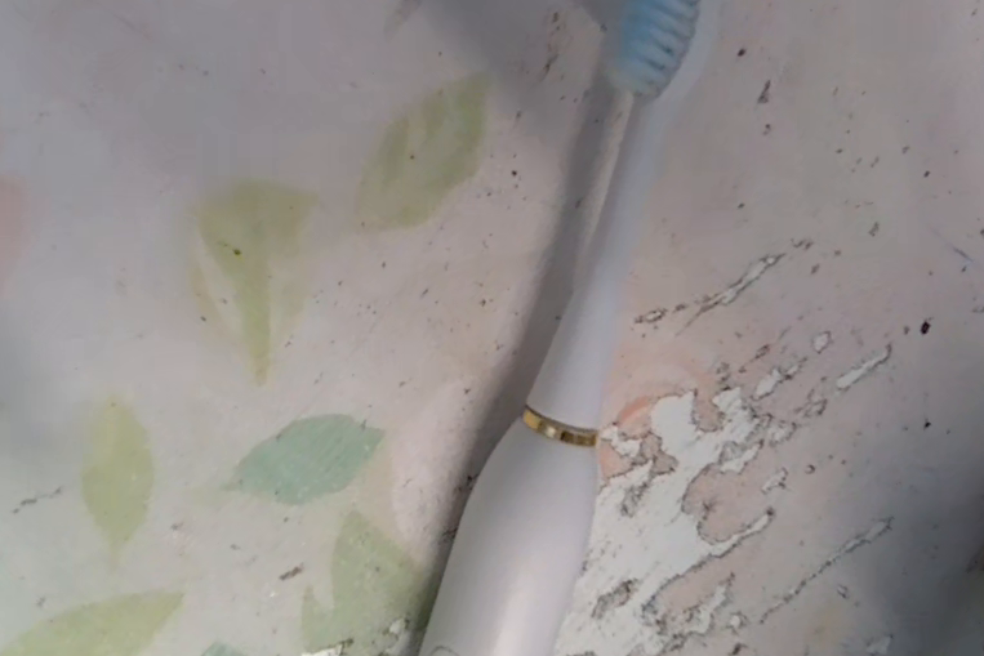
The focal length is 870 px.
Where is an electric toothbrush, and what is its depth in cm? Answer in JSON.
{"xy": [490, 624], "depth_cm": 15.7}
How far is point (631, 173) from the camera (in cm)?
15.0
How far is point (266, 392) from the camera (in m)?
0.148
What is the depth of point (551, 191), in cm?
15.6
